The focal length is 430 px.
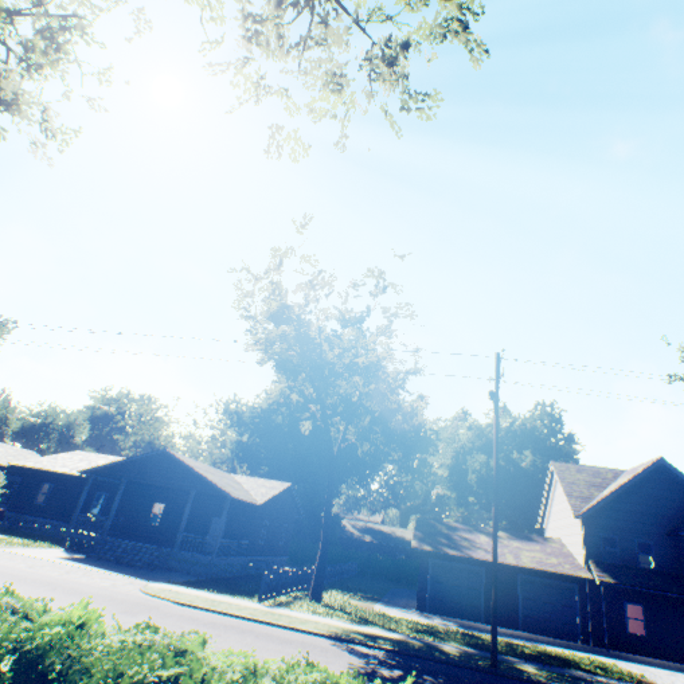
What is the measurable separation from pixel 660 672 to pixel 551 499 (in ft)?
49.2

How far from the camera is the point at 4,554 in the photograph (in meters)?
21.8

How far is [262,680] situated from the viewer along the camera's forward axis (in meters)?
5.00

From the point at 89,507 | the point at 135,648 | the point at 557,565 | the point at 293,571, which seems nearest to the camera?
the point at 135,648

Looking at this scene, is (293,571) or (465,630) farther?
(293,571)

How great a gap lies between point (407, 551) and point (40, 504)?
41.5 m

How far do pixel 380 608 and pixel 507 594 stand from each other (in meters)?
8.02

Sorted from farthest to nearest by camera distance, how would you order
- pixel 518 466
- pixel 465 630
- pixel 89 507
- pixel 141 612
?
pixel 518 466 > pixel 89 507 > pixel 465 630 > pixel 141 612

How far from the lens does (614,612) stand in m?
25.5

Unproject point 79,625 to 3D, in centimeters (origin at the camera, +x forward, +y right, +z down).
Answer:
(606, -349, 378)

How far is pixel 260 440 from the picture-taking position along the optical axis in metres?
53.3

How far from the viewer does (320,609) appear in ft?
71.7

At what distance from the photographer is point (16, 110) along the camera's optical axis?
10202 millimetres

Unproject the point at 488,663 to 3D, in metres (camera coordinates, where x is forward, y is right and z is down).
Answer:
(15.80, 5.33, 11.55)

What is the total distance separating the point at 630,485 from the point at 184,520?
28818 millimetres

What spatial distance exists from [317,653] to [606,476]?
90.9 ft

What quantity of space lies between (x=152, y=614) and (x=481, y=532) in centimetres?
2387

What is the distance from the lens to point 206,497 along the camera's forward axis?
108ft

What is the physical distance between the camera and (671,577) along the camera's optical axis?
83.5 feet

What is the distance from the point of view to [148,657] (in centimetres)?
515

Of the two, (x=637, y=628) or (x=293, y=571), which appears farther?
(x=637, y=628)

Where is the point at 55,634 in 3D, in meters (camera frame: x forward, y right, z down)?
(5.44, -3.42, 3.50)

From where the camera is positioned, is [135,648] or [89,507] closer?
[135,648]
